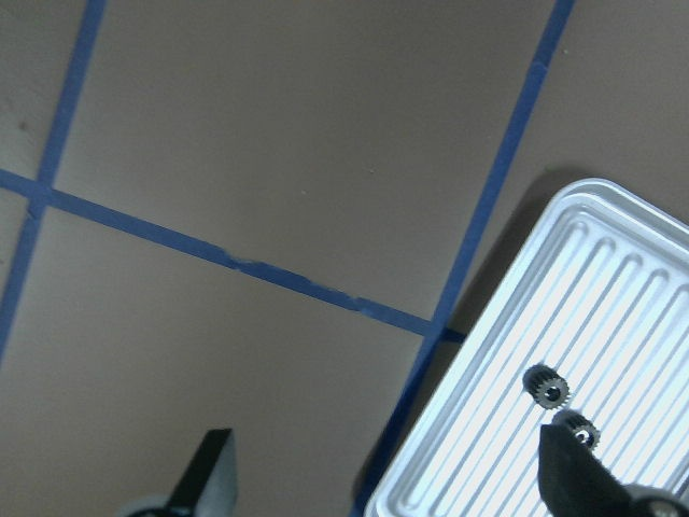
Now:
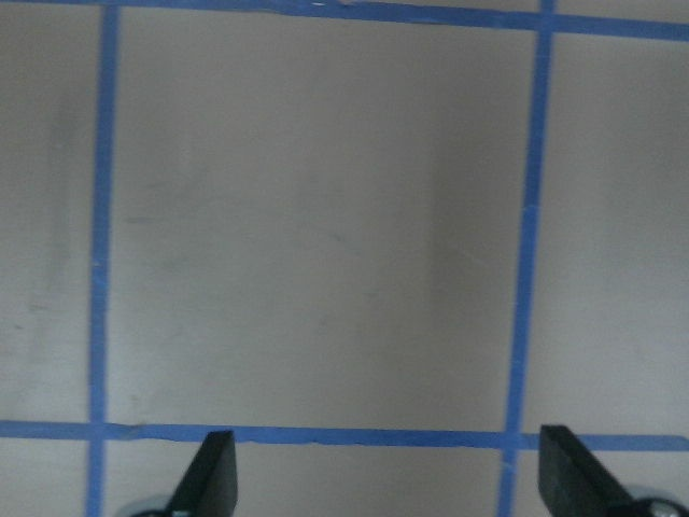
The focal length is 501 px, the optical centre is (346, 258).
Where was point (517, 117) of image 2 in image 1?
out of view
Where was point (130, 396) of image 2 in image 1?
out of view
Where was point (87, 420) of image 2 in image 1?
out of view
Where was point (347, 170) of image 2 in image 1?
out of view
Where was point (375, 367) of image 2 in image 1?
out of view
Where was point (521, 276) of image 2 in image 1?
[85, 18]
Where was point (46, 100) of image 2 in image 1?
out of view
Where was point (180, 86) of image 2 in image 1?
out of view
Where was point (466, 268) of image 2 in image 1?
out of view
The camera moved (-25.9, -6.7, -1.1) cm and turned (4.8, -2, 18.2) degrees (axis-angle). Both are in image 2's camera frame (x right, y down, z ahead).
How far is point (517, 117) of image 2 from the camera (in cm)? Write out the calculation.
Same point in image 1: out of view, so can't triangulate
Depth ~ 28.2 cm
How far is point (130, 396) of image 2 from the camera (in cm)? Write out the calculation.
Same point in image 1: out of view, so can't triangulate
Depth ~ 28.5 cm
